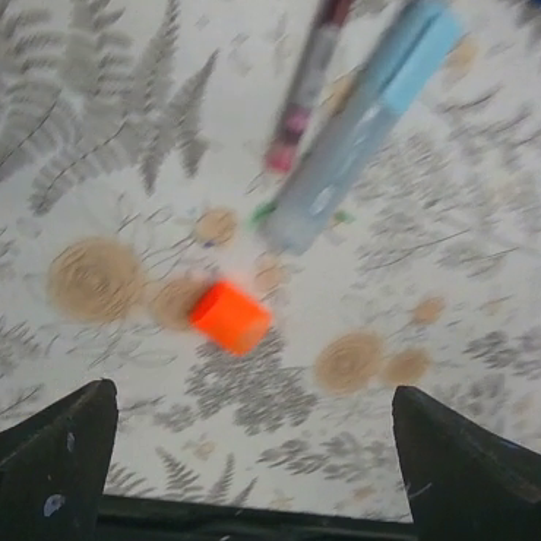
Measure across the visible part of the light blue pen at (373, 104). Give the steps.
True span: about 11.8 cm
Opposite edges: (273, 245), (443, 6)
Span in the image = sqrt((443 - 273)^2 + (245 - 6)^2) = 293 px
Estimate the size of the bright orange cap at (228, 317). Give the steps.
True span: about 3.4 cm
Opposite edges: (201, 297), (259, 339)
Span in the image = sqrt((259 - 201)^2 + (339 - 297)^2) = 72 px
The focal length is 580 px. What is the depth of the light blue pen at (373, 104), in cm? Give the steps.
Depth = focal length * true span / span in the image = 580 * 11.8 / 293 = 23.4 cm
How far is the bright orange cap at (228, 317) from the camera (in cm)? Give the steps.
Depth = focal length * true span / span in the image = 580 * 3.4 / 72 = 27.4 cm
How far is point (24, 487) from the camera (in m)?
0.09
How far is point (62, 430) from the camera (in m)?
0.11
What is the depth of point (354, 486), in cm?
37.6
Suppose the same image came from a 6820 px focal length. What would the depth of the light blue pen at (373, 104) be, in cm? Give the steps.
Depth = focal length * true span / span in the image = 6820 * 11.8 / 293 = 274.7 cm
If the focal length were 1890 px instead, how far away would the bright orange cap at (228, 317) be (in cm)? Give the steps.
Depth = focal length * true span / span in the image = 1890 * 3.4 / 72 = 89.2 cm
